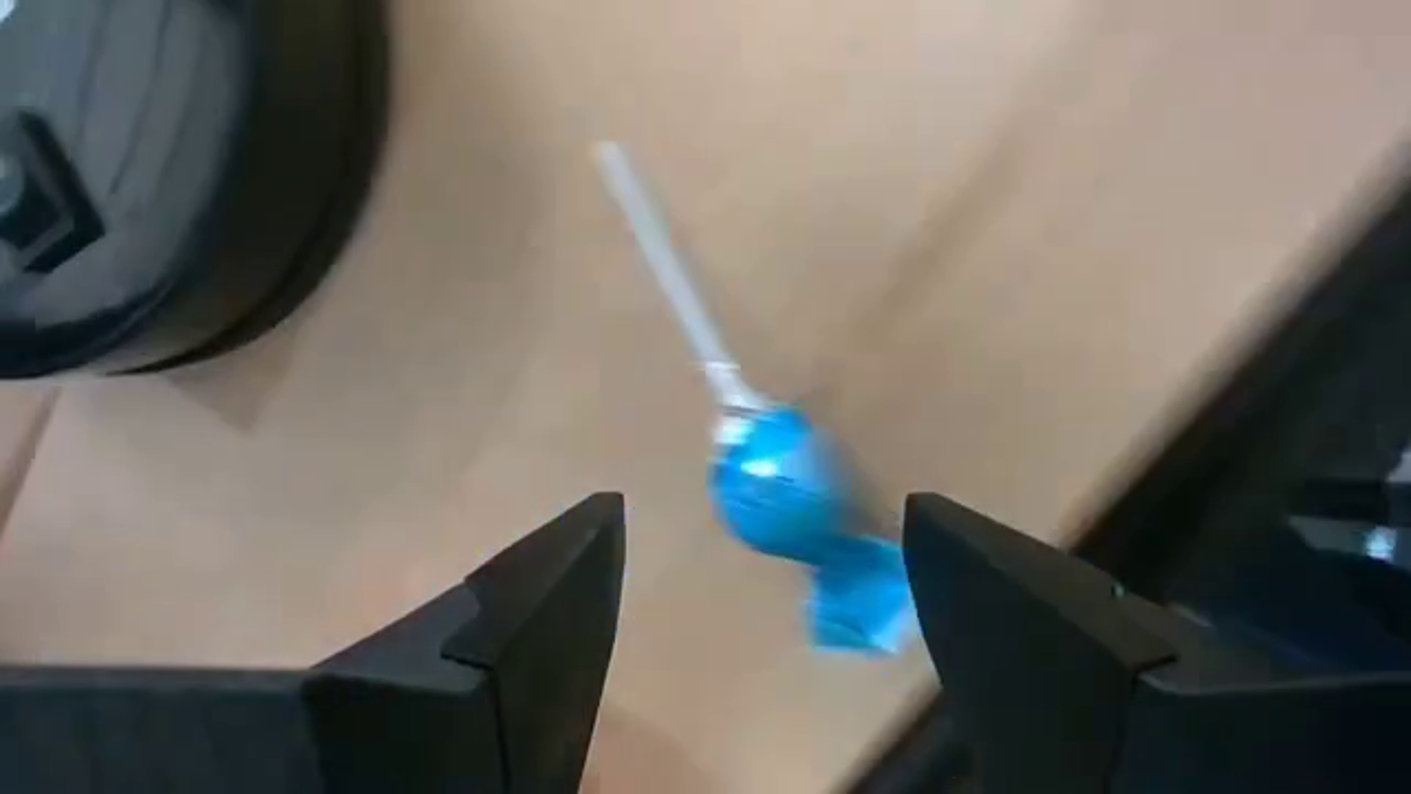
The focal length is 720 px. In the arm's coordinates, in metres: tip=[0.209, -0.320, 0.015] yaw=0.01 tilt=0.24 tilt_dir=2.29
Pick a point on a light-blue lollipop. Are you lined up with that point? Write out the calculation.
Light-blue lollipop: pixel (774, 490)
Spot straight below the gripper: (780, 509)
Error right in the picture ≈ -0.001 m
Error up in the picture ≈ 0.004 m
Picture right, in the arm's axes = (cos(yaw), sin(yaw)) = (cos(0.01), sin(0.01)) = (1.000, 0.010)
Picture up, in the arm's axes = (-sin(yaw), cos(yaw)) = (-0.010, 1.000)
Move = error right × picture right + error up × picture up = -0.001 × (1.000, 0.010) + 0.004 × (-0.010, 1.000) = (-0.001, 0.004) m
Target = tip + move = (0.209, -0.320) + (-0.001, 0.004) = (0.208, -0.316) m
Distance to move = √((-0.001)² + 0.004²) = 0.004 m
Lined up (within 0.02 m)? 0.004 < 0.02, so yes
